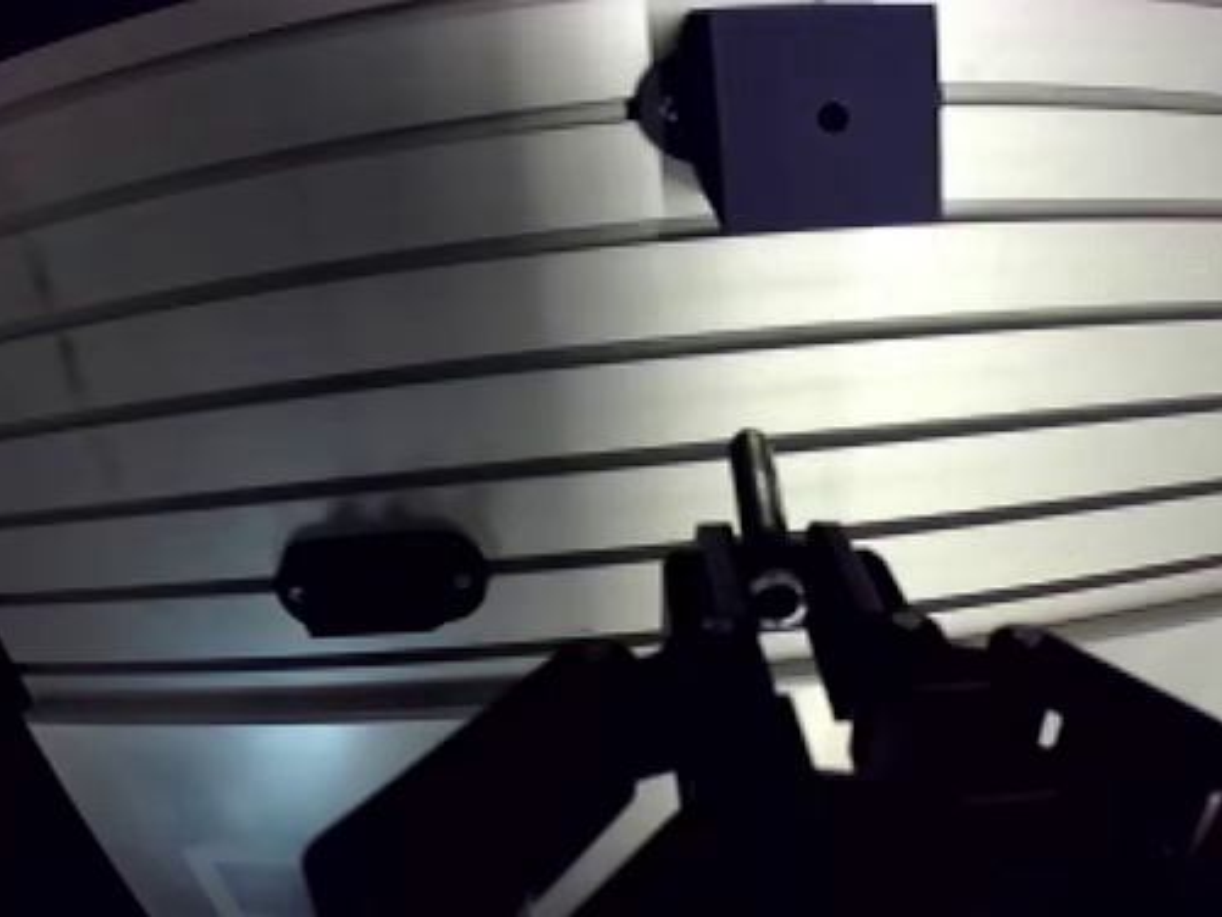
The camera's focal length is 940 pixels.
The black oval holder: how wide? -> 47 millimetres
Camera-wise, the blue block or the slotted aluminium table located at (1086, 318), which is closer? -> the blue block
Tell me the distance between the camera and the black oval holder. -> 425 millimetres
